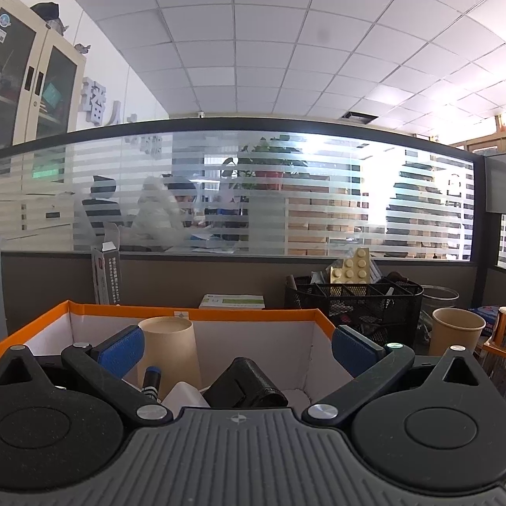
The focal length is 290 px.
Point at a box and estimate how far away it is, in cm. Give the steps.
Location: (211, 301)
Opposite edges: (201, 301), (263, 302)
Size in the image = √((263 - 201)² + (302 - 301)²) = 62 px
Real size ≈ 9.2 cm
Depth = focal length × real size / size in the image = 290 × 9.2 / 62 = 43.0 cm
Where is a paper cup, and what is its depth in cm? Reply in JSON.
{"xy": [449, 334], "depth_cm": 26.0}
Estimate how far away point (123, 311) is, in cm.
29.2
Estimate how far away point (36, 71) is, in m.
0.81
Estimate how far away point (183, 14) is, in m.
1.79
